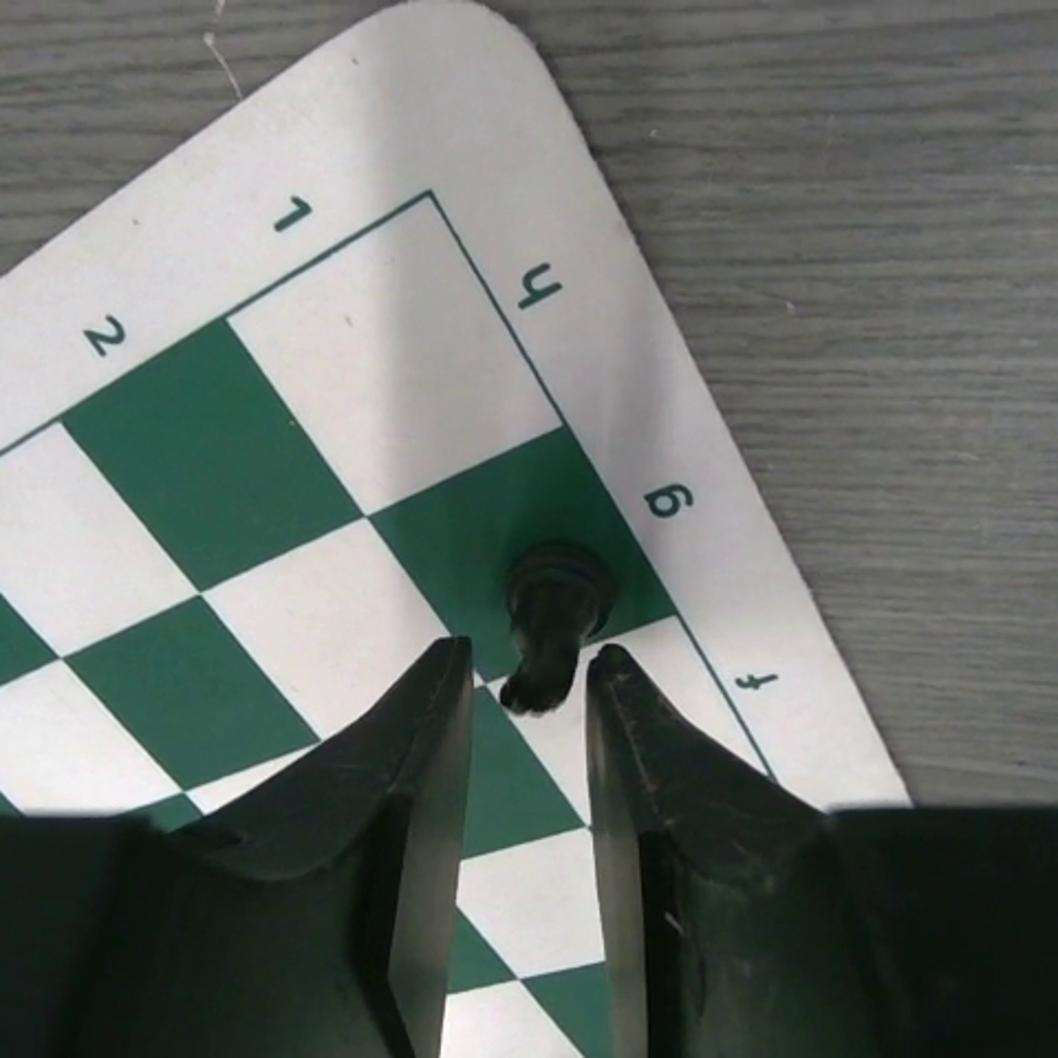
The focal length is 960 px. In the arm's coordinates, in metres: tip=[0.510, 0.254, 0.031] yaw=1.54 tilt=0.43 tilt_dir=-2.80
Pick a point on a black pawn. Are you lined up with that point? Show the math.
Black pawn: at (563, 589)
Spot straight below the gripper: (522, 655)
Error right in the image: about 0.006 m
Error up in the image: about 0.010 m
Image right, in the arm's axes = (cos(yaw), sin(yaw)) = (cos(1.54), sin(1.54)) = (0.031, 1.000)
Image up, in the arm's axes = (-sin(yaw), cos(yaw)) = (-1.000, 0.031)
Move = error right * image right + error up * image up = 0.006 * (0.031, 1.000) + 0.010 * (-1.000, 0.031) = (-0.010, 0.006) m
Target = tip + move = (0.510, 0.254) + (-0.010, 0.006) = (0.500, 0.260) m
Length of the move = sqrt((-0.010)^2 + 0.006^2) = 0.012 m
Lined up (within 0.02 m)? 0.012 < 0.02, so yes
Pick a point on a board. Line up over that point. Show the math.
Board: at (95, 560)
Spot straight below the gripper: (522, 655)
Error right in the image: about -0.079 m
Error up in the image: about 0.004 m
Image right, in the arm's axes = (cos(yaw), sin(yaw)) = (cos(1.54), sin(1.54)) = (0.031, 1.000)
Image up, in the arm's axes = (-sin(yaw), cos(yaw)) = (-1.000, 0.031)
Move = error right * image right + error up * image up = -0.079 * (0.031, 1.000) + 0.004 * (-1.000, 0.031) = (-0.006, -0.079) m
Target = tip + move = (0.510, 0.254) + (-0.006, -0.079) = (0.504, 0.175) m
Length of the move = sqrt((-0.006)^2 + (-0.079)^2) = 0.079 m
Lined up to begin with (within 0.02 m)? 0.079 >= 0.02, so no
